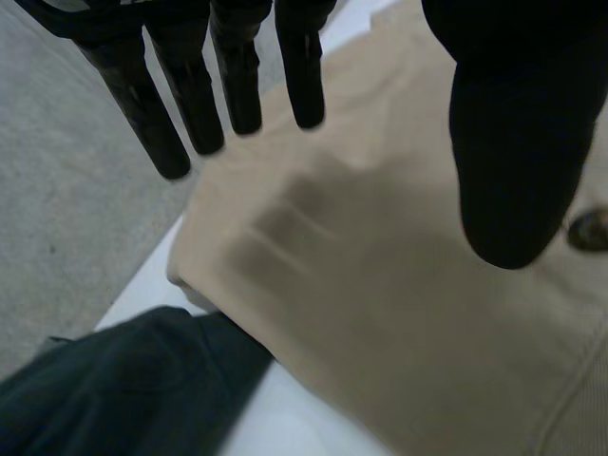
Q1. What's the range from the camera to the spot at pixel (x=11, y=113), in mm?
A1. approx. 435mm

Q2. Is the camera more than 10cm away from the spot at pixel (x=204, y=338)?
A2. yep

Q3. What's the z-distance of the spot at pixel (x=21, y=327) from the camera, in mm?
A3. approx. 451mm

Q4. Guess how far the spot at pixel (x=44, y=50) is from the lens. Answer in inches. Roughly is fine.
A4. approx. 18in

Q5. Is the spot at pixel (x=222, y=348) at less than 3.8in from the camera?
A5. nope

